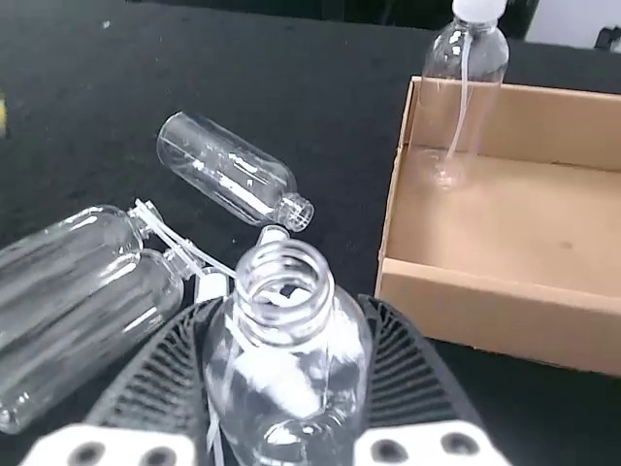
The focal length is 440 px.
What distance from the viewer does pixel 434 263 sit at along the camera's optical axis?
23.6 centimetres

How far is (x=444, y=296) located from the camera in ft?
0.587

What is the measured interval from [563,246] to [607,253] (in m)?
0.022

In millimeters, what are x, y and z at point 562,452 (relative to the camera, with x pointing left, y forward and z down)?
(-105, 179, 92)

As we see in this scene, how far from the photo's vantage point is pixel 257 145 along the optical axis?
29.6 cm

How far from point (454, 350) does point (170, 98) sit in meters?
0.260

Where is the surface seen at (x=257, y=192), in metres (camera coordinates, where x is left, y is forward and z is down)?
(0.027, 0.252, -0.020)

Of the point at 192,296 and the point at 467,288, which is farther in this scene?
the point at 192,296

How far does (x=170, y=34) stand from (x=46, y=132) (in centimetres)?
13.5

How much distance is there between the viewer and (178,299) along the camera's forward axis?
230 millimetres

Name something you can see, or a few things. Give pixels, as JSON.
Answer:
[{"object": "held bottle", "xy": [286, 349]}]

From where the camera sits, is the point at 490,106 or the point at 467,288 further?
the point at 490,106

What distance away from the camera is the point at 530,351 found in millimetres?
196

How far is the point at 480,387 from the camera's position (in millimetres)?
197

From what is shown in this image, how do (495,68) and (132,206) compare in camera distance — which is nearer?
(495,68)

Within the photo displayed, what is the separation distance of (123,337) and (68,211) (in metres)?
0.103

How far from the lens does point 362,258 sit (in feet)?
0.786

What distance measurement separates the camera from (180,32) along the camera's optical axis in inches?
14.91
